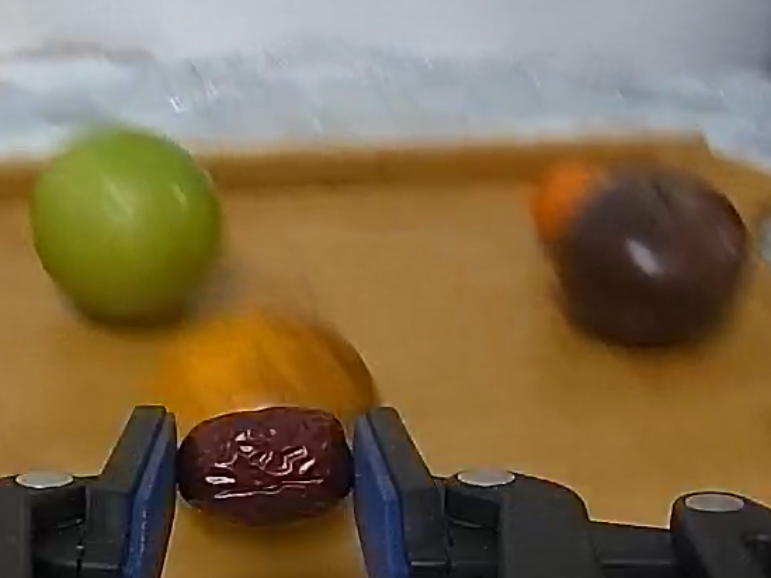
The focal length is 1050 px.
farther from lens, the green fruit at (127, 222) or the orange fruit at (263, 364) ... The green fruit.
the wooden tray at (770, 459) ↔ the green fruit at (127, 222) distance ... 203 mm.
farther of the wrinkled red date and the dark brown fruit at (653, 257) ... The dark brown fruit.
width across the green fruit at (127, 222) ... 62 mm.
